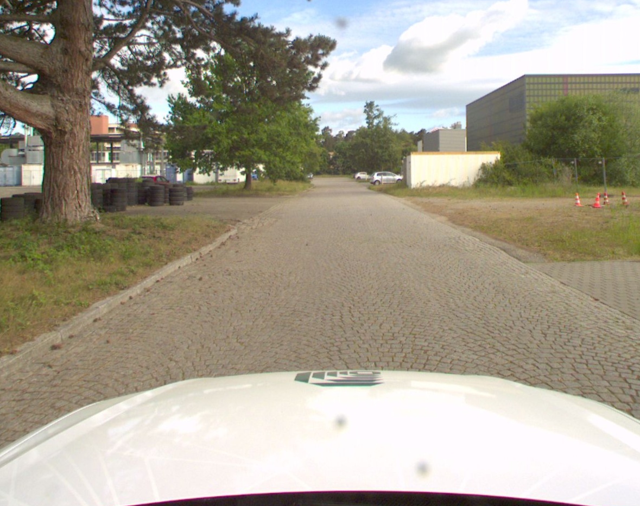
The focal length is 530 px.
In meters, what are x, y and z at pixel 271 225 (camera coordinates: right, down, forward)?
(-1.45, -0.86, 15.85)

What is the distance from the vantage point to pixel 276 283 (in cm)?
739

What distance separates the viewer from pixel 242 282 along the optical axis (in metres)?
7.62

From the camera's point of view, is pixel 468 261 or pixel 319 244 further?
pixel 319 244

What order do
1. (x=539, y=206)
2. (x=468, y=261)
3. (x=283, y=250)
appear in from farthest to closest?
1. (x=539, y=206)
2. (x=283, y=250)
3. (x=468, y=261)

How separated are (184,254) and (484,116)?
58.9 m

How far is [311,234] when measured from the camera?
13216 millimetres

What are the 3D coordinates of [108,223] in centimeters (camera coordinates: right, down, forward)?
(-460, -66, 1161)

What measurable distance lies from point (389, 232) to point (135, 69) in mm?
10151

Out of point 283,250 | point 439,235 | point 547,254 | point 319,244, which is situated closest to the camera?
point 547,254

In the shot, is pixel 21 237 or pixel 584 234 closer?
pixel 21 237

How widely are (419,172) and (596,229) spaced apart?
22.9 m

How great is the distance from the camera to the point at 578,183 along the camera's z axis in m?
29.6

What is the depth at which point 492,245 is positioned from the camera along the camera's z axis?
10.5 meters

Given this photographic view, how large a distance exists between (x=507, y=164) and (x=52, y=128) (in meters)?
30.2

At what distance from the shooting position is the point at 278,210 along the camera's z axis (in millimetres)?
22123

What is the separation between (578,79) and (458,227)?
1650 inches

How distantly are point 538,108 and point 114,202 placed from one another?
32.9m

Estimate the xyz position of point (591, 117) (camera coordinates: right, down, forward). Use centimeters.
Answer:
(1739, -853, 3237)

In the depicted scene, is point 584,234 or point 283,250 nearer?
point 283,250

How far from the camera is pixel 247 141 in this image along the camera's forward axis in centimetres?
3652

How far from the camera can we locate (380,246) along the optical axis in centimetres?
1089

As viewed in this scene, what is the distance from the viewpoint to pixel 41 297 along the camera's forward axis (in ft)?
19.7
